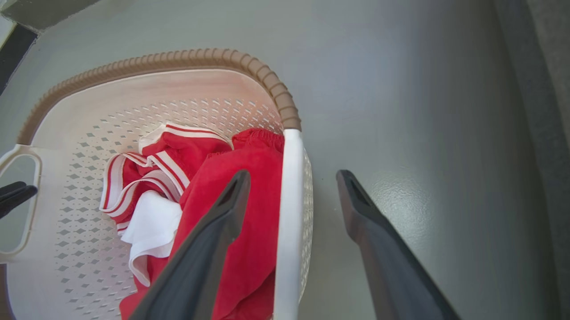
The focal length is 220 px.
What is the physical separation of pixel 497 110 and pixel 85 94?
1.231ft

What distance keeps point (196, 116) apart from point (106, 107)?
86 millimetres

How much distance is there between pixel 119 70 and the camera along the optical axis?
170mm

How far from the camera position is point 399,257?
2.55 inches

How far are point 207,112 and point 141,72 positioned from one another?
0.214 feet

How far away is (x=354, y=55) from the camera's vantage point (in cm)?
26.6

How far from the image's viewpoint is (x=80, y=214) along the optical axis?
0.748ft

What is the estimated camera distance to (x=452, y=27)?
0.23 meters

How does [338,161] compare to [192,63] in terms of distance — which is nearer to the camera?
[192,63]

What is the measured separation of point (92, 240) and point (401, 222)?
0.34 metres

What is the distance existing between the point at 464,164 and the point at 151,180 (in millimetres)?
327

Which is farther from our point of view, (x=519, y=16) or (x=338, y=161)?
(x=338, y=161)

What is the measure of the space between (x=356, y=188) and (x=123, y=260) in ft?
0.96

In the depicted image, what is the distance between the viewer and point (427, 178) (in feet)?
0.75

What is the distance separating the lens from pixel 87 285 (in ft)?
0.69

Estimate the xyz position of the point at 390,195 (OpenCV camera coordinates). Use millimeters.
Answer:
(116, 39, 235)

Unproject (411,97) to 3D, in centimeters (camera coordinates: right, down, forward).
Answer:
(14.7, -7.2, 24.8)

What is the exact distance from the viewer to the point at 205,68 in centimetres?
16.8

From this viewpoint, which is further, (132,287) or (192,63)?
(132,287)

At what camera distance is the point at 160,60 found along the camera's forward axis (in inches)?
6.42

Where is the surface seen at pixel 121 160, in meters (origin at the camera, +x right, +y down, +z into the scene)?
(-0.195, 0.001, 0.256)
